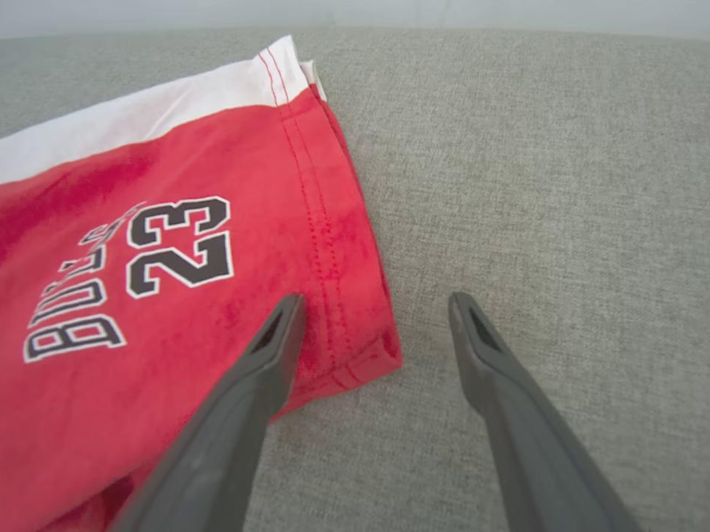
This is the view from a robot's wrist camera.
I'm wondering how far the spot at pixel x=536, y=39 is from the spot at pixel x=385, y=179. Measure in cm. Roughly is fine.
It's about 10 cm.
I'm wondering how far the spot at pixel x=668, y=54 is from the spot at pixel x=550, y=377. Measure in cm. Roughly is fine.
It's about 14 cm.
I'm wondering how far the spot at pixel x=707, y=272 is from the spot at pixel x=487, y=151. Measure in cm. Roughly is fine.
It's about 8 cm.
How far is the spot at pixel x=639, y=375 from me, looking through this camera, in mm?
Estimated at 92 mm.
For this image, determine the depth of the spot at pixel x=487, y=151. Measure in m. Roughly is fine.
Estimated at 0.14 m.
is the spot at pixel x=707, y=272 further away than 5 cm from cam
yep
